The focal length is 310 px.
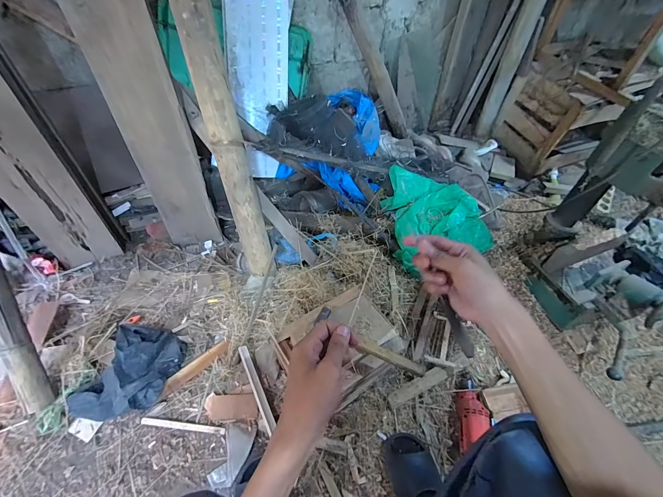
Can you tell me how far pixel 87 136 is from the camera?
1.048m

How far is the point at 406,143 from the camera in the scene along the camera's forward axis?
130.1cm

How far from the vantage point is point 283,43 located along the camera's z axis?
1077 mm

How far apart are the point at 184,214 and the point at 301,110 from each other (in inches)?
20.82

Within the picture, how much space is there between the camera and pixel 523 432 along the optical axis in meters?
0.353

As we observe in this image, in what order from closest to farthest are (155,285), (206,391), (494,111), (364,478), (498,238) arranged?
(364,478)
(206,391)
(155,285)
(498,238)
(494,111)

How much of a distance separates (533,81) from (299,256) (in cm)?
127.3

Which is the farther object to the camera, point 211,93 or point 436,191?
point 436,191

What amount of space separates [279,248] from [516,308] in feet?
2.532

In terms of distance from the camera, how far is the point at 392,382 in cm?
81.6

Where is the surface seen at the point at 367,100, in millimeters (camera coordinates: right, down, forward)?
(153, -627, 1298)

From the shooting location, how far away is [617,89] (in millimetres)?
1114

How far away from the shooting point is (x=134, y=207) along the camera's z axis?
1.133m

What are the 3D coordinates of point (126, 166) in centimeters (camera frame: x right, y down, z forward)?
(-76.2, -30.7, 114.1)

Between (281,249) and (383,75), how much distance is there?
82.2 centimetres

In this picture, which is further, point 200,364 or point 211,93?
point 200,364

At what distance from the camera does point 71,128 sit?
3.347 ft

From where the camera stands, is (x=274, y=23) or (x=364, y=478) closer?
(x=364, y=478)

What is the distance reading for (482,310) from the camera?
34.9 centimetres

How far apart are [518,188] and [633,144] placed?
0.685m

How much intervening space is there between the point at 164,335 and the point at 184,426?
0.246 m

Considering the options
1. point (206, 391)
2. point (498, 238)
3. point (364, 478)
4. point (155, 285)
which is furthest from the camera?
point (498, 238)

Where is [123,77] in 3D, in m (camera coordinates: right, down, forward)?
(-0.517, -0.426, 0.763)
